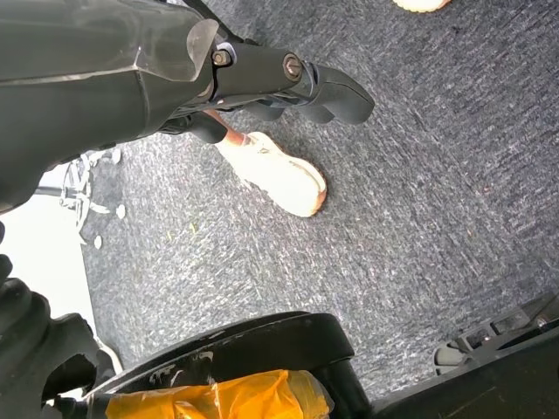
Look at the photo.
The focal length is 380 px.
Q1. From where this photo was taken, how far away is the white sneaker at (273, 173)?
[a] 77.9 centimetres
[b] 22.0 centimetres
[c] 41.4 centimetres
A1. [a] 77.9 centimetres

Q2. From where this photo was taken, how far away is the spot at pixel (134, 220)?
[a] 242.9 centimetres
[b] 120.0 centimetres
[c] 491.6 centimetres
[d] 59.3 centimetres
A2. [b] 120.0 centimetres

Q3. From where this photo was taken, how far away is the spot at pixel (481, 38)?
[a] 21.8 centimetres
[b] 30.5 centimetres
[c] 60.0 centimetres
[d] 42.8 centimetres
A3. [c] 60.0 centimetres

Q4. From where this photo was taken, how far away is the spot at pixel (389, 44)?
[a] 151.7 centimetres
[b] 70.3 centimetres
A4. [b] 70.3 centimetres

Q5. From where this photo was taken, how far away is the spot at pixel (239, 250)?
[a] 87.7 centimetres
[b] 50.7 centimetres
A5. [a] 87.7 centimetres

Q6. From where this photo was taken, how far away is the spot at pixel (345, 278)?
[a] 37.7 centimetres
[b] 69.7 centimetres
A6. [b] 69.7 centimetres

